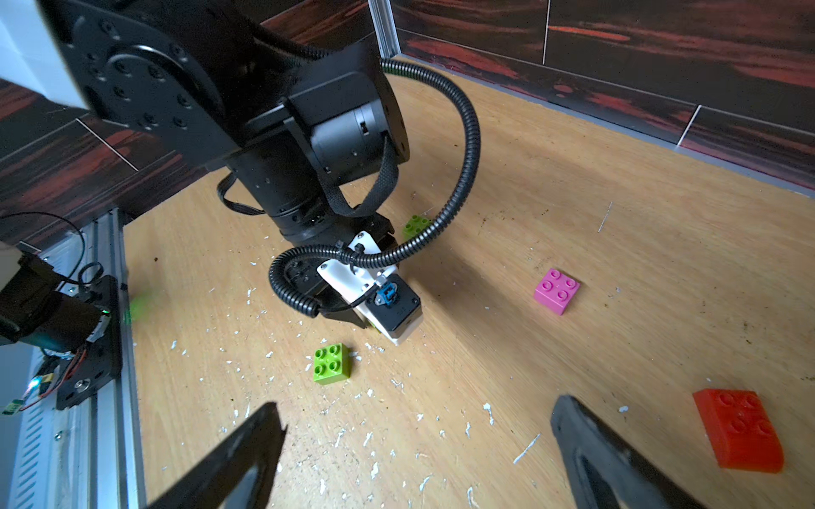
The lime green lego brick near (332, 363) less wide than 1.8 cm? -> No.
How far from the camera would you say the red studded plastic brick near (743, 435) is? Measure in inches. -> The red studded plastic brick near (743, 435) sits about 7.9 in away.
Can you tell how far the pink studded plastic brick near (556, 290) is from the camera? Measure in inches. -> Maybe 11.3 in.
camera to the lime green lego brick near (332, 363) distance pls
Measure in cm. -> 29.5 cm.
